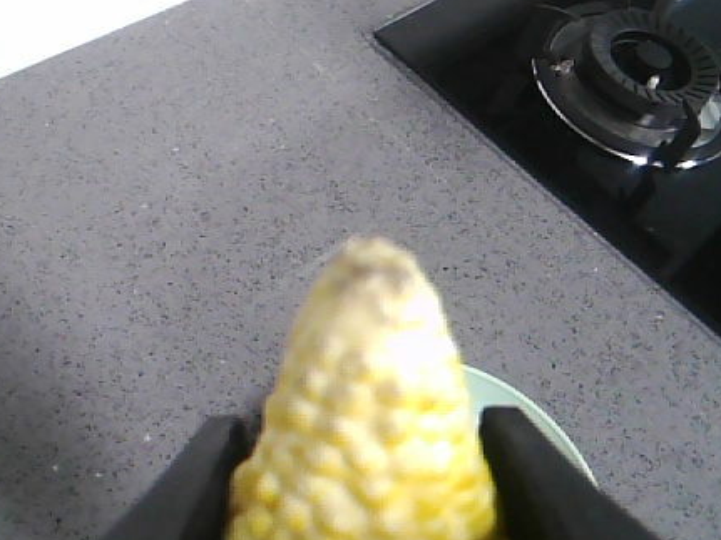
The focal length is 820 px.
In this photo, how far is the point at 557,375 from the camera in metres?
0.507

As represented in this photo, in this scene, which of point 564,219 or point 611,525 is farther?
point 564,219

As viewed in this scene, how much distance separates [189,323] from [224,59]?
8.70 inches

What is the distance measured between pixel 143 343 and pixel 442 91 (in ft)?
0.983

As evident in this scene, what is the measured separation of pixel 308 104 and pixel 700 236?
0.969ft

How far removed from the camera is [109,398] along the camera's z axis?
44.5 cm

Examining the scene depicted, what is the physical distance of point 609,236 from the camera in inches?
22.60

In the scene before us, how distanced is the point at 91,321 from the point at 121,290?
0.086 feet

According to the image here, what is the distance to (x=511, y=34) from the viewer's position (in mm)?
673

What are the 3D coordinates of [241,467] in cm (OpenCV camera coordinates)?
(-1.5, 2.5, 10.6)

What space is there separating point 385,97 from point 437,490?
0.537 metres

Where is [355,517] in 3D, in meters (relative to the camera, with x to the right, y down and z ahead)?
(-0.001, 0.028, 0.093)

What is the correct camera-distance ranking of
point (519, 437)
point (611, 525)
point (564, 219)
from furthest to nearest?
point (564, 219)
point (519, 437)
point (611, 525)

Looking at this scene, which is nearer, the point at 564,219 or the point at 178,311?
the point at 178,311

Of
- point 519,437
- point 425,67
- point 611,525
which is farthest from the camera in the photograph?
point 425,67

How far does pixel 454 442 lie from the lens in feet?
0.324

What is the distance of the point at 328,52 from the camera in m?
0.624

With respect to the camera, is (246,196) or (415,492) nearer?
(415,492)

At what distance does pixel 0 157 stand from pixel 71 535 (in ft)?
0.791

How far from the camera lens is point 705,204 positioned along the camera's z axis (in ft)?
1.994

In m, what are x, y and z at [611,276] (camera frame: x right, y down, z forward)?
(0.170, 0.005, 0.557)

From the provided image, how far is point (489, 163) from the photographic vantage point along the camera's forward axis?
59.4cm

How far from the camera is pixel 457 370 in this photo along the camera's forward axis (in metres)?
0.104
